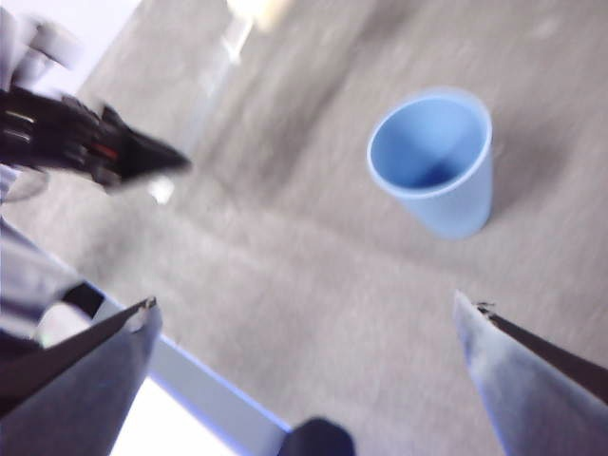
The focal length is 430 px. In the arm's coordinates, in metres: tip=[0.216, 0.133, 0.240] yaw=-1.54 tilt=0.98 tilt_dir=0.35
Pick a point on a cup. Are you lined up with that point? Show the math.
Cup: pixel (434, 161)
Spot straight below the gripper: (440, 410)
Error right in the picture: about 0.031 m
Error up in the picture: about 0.181 m
Picture right, in the arm's axes = (cos(yaw), sin(yaw)) = (cos(-1.54), sin(-1.54)) = (0.031, -1.000)
Picture up, in the arm's axes = (-sin(yaw), cos(yaw)) = (1.000, 0.031)
Move = error right * picture right + error up * picture up = 0.031 * (0.031, -1.000) + 0.181 * (1.000, 0.031) = (0.182, -0.025) m
Goal = tip + move = (0.216, 0.133) + (0.182, -0.025) = (0.398, 0.108) m
Length of the move = sqrt(0.182^2 + (-0.025)^2) = 0.184 m
Lined up (within 0.02 m)? 0.184 >= 0.02, so no
